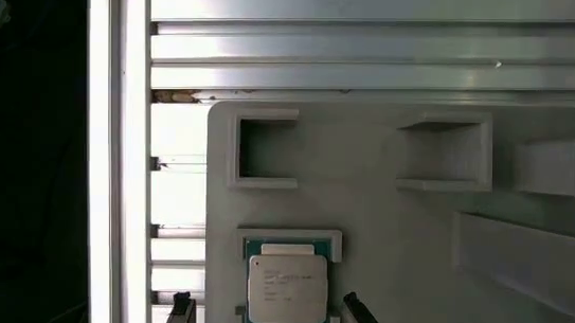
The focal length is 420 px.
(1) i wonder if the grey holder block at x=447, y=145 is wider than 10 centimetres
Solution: no
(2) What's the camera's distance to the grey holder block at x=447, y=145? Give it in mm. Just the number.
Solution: 233
